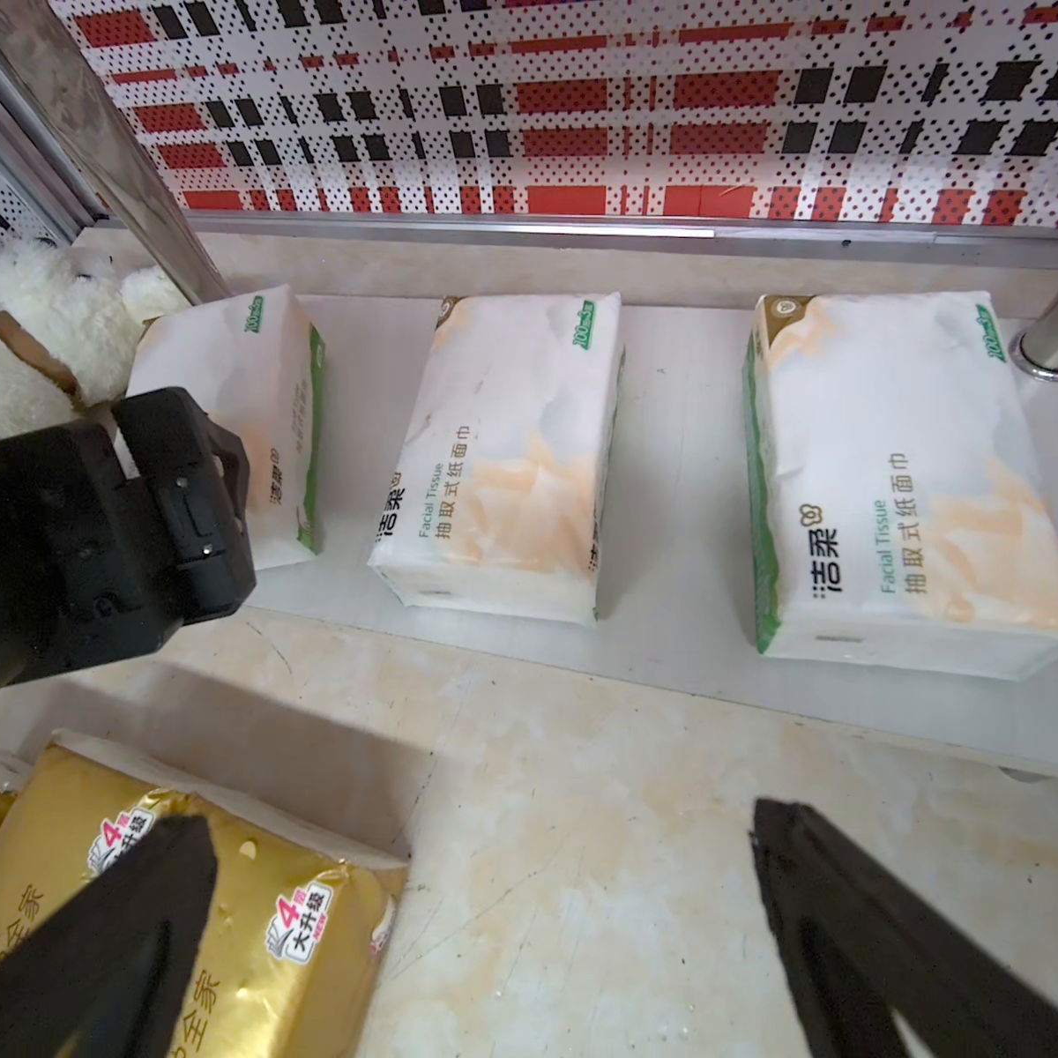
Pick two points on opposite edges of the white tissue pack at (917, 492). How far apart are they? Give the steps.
True size ≈ 13.7 cm
Edges: (907, 295), (926, 668)
Size in the image = sqrt((926 - 907)^2 + (668 - 295)^2) = 373 px
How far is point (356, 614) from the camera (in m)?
0.29
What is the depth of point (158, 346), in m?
0.31
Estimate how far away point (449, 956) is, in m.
0.28
